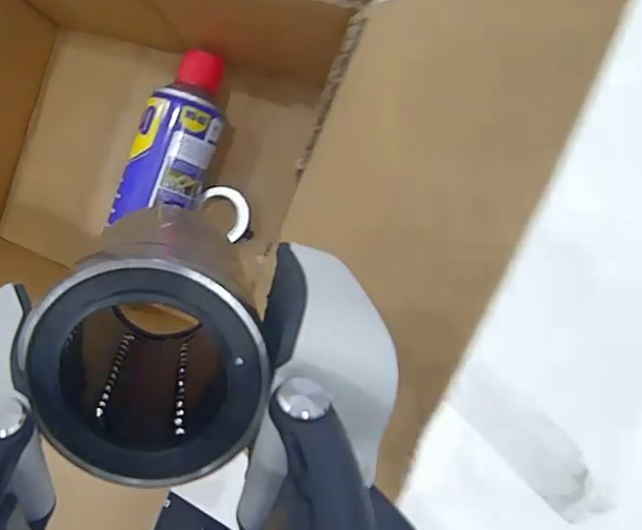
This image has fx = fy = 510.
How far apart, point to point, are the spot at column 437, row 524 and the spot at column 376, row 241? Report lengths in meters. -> About 0.308m
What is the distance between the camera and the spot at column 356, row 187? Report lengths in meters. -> About 0.241m
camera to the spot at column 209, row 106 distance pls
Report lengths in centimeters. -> About 37.9cm
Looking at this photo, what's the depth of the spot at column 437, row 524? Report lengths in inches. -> About 16.9in
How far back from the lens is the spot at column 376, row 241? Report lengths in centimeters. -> About 22.4cm
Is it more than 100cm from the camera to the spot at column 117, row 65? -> No
